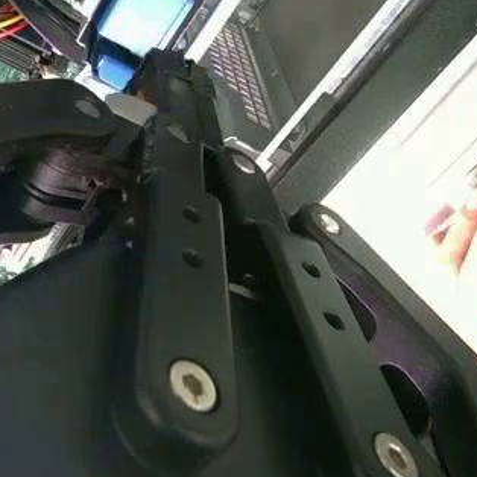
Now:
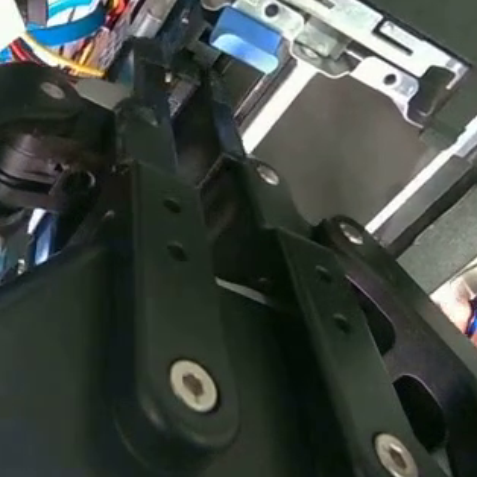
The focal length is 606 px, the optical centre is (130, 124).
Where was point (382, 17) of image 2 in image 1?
out of view
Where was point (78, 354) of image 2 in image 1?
on the gripper
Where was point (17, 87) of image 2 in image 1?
on the gripper
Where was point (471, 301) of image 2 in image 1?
out of view
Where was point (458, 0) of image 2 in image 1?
out of view
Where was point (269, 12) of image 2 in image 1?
out of view
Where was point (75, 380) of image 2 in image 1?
on the gripper
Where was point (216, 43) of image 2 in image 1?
out of view
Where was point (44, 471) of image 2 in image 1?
on the gripper
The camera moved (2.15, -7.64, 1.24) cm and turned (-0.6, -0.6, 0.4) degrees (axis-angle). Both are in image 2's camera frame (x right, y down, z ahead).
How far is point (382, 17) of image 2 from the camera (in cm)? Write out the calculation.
Same point in image 1: out of view, so can't triangulate
Depth by eye ≈ 12.9 cm
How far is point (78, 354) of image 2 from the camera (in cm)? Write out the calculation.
Same point in image 1: it moves with the camera, so can't triangulate
Depth by eye ≈ 6.8 cm
